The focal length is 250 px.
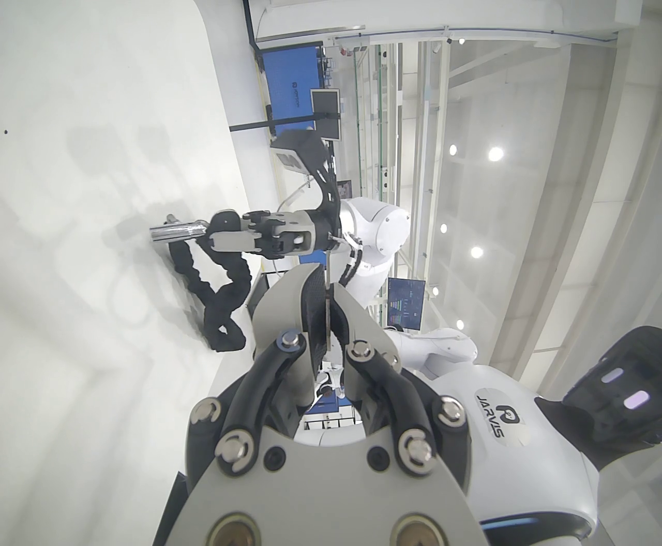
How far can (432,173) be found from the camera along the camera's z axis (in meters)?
4.450

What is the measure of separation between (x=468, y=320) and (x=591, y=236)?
92.11 inches

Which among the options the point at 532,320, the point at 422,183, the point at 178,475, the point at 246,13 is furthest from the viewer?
the point at 422,183

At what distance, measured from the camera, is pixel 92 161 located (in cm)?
21.8

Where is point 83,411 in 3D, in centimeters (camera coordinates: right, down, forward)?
(-19.7, 10.4, 18.5)

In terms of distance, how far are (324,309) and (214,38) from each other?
3.461 meters

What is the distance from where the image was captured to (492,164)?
3754 millimetres

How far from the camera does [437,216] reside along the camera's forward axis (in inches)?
196.86

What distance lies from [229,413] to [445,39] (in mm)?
4456

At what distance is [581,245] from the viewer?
9.718ft

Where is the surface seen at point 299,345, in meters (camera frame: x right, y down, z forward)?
(-0.010, 0.023, 0.091)

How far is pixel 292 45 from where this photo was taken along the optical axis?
136.95 inches

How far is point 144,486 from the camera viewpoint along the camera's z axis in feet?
0.760

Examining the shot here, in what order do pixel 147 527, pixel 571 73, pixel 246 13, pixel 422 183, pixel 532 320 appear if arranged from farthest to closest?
pixel 422 183 → pixel 532 320 → pixel 246 13 → pixel 571 73 → pixel 147 527

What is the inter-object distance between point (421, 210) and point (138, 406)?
5.257 meters

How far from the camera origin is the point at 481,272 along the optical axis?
4.278 m

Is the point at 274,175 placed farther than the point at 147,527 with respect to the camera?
Yes

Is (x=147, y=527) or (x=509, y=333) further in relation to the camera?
(x=509, y=333)

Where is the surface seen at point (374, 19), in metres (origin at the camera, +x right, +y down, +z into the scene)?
(0.638, -3.499, 3.061)

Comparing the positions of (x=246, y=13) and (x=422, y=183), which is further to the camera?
(x=422, y=183)

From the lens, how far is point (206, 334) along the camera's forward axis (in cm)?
38.1

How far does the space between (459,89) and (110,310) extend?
560.5 cm

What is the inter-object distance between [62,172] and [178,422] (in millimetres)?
293
